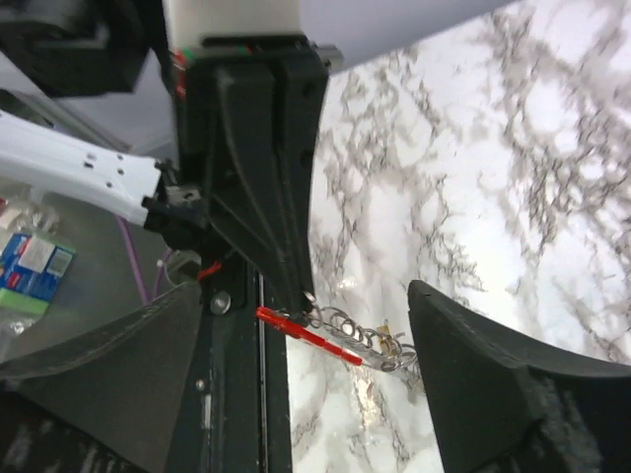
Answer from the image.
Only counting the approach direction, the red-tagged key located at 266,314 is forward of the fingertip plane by 3.3 cm.
